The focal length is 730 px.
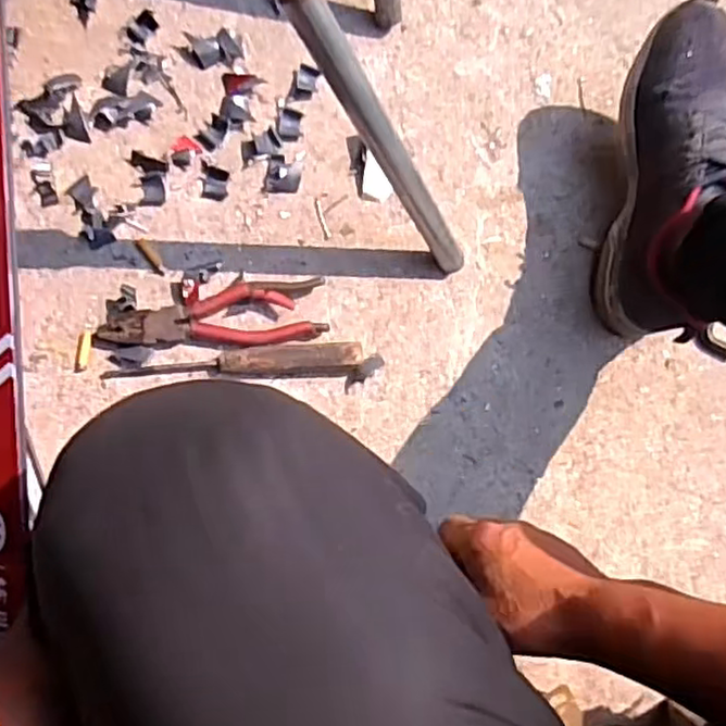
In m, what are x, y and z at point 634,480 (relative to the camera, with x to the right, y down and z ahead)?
(0.260, 0.113, 0.698)

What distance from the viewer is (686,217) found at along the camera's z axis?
1.898 ft

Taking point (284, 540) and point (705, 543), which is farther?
point (705, 543)

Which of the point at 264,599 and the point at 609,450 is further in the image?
the point at 609,450

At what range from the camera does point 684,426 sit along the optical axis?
0.705 metres

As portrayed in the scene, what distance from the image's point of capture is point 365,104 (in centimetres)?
50.6

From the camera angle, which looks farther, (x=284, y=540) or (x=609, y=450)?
(x=609, y=450)

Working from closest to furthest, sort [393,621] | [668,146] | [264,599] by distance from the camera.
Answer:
[264,599] → [393,621] → [668,146]

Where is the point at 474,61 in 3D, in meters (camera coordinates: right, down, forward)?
(0.106, -0.286, 0.692)

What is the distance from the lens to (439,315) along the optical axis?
2.233 feet

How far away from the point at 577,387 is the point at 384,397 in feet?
0.611

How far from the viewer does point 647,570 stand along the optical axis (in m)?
0.692

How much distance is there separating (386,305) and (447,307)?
0.188 feet

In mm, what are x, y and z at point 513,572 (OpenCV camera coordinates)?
(89, 124, 431)

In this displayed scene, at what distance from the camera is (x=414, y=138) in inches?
26.97

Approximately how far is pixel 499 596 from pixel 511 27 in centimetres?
53.3

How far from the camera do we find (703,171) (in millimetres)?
577

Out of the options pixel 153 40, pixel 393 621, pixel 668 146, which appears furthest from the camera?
pixel 153 40

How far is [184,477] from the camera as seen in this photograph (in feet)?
0.680

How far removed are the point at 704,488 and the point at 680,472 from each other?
2.9cm

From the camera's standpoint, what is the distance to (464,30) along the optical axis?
0.692 m

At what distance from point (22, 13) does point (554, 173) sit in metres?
0.503

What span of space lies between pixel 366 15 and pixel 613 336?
0.383m
